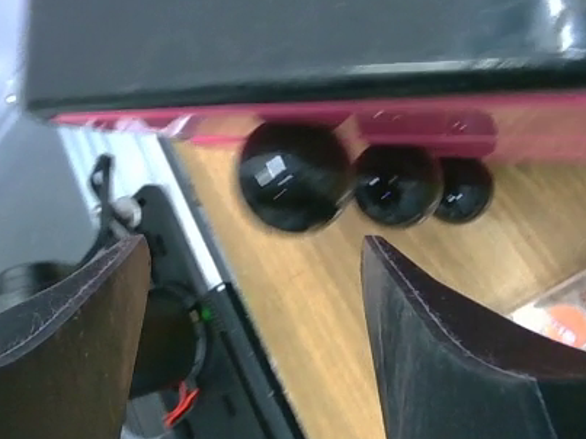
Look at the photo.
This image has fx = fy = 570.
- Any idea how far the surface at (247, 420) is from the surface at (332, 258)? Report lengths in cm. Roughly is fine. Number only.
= 11
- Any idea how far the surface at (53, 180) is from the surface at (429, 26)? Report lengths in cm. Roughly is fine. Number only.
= 44
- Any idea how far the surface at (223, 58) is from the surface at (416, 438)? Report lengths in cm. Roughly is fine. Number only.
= 8
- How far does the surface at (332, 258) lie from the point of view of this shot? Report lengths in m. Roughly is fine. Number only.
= 0.31
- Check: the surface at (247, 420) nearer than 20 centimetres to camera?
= no
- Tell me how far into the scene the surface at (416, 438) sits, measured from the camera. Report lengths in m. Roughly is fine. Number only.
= 0.10
